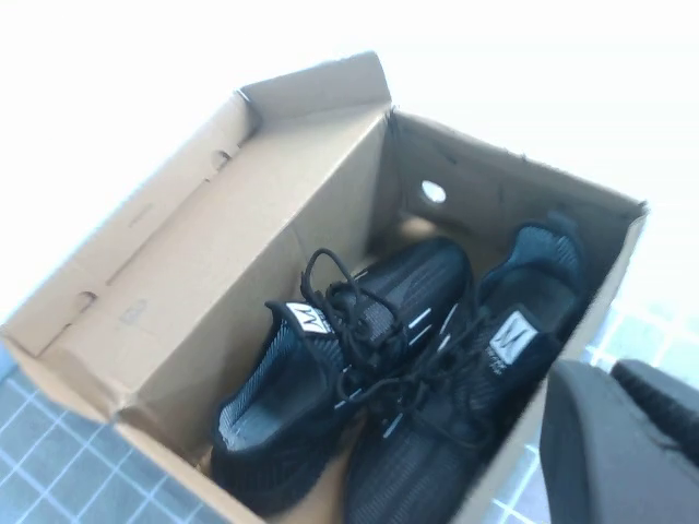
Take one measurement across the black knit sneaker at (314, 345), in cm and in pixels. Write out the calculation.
Real size ~ 9.3 cm
Opposite edges: (272, 311), (371, 391)
Size in pixels = sqrt((371 - 272)**2 + (391 - 311)**2) = 127 px
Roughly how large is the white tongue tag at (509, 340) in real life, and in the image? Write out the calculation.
Real size ~ 2.9 cm
Opposite edges: (498, 355), (526, 320)
Size in pixels = sqrt((526 - 498)**2 + (355 - 320)**2) = 45 px
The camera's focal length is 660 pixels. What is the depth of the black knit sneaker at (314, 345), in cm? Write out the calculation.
Distance = focal length * real size / size in pixels = 660 * 9.3 / 127 = 48.3 cm
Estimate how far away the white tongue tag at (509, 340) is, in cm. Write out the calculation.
Distance = focal length * real size / size in pixels = 660 * 2.9 / 45 = 42.5 cm
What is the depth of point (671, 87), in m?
0.667
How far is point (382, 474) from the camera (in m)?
0.448
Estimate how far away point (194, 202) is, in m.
0.599
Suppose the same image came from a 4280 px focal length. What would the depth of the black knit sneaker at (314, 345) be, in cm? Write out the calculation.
Distance = focal length * real size / size in pixels = 4280 * 9.3 / 127 = 313.4 cm
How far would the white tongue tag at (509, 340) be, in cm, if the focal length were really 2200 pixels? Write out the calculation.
Distance = focal length * real size / size in pixels = 2200 * 2.9 / 45 = 141.8 cm
